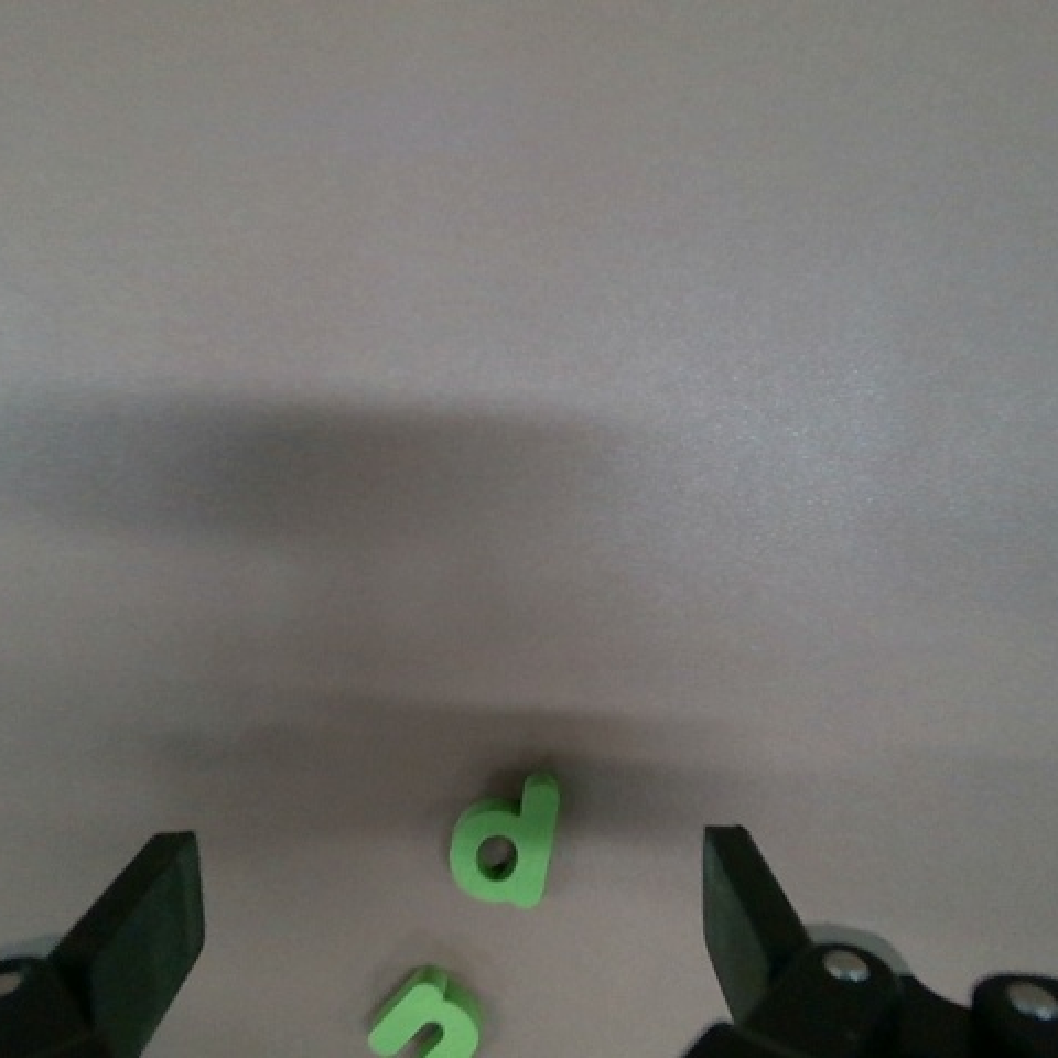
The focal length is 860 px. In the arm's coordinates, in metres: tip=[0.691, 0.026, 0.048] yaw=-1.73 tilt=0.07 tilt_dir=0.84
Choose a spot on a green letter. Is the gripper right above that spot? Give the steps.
Green letter: pixel (521, 825)
Spot straight below the gripper: (478, 747)
Error right in the image ≈ 0.011 m
Error up in the image ≈ -0.017 m
Image right, in the arm's axes = (cos(yaw), sin(yaw)) = (cos(-1.73), sin(-1.73)) = (-0.159, -0.987)
Image up, in the arm's axes = (-sin(yaw), cos(yaw)) = (0.987, -0.159)
Move = error right × image right + error up × image up = 0.011 × (-0.159, -0.987) + (-0.017) × (0.987, -0.159) = (-0.019, -0.008) m
New position = tip + move = (0.691, 0.026) + (-0.019, -0.008) = (0.672, 0.018) m
Length of the move = √((-0.019)² + (-0.008)²) = 0.021 m
Lined up (within 0.02 m)? 0.021 ≥ 0.02, so no
